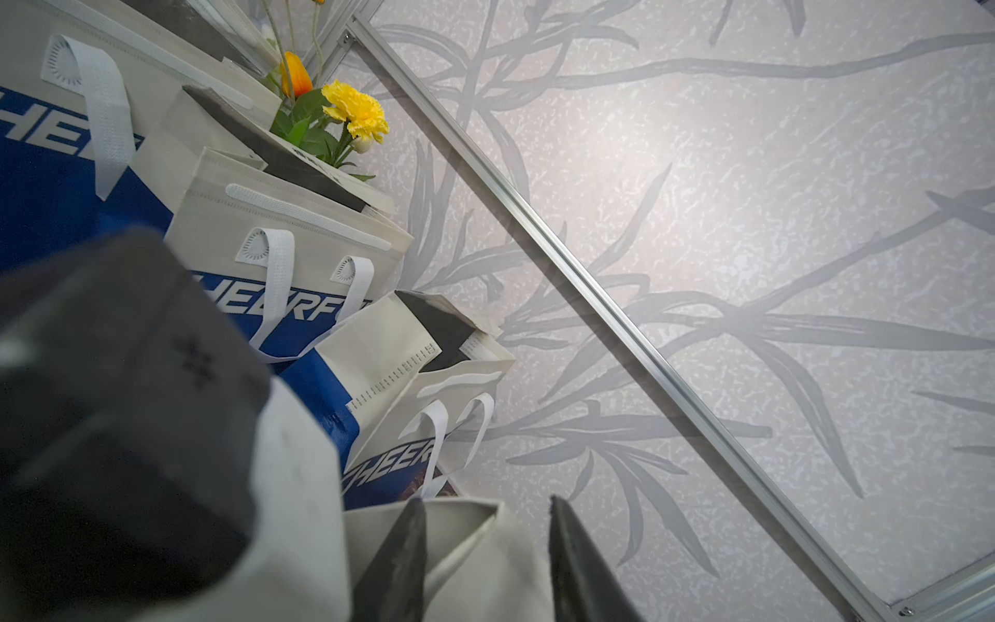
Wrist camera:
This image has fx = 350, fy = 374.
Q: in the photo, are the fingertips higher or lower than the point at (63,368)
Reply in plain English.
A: The fingertips are lower in the photo.
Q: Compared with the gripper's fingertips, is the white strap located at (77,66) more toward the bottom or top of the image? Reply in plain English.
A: The white strap located at (77,66) is closer to the top edge than the gripper's fingertips.
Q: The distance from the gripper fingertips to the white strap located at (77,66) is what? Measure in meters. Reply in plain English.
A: My estimate: 0.383 m.
